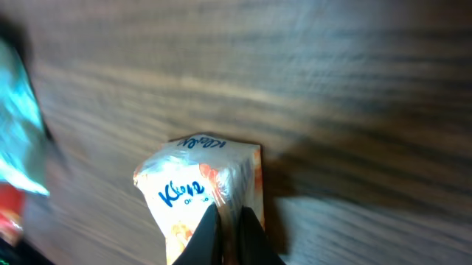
the teal packet @ (23, 140) left/right from fingers: left by 0.151 m
end effector to the teal packet @ (23, 140) axial: 0.079 m
